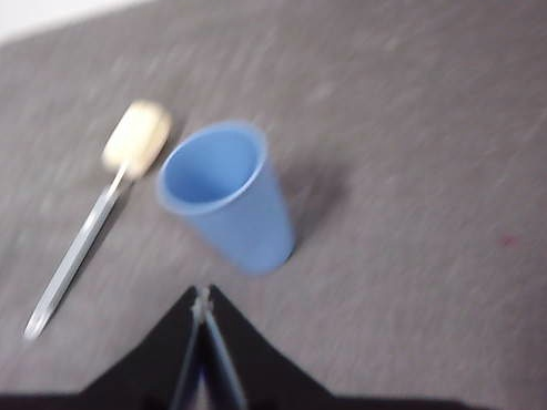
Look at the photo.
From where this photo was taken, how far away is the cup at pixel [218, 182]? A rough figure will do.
~16 inches
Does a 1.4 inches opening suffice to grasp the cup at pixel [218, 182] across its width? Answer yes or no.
no
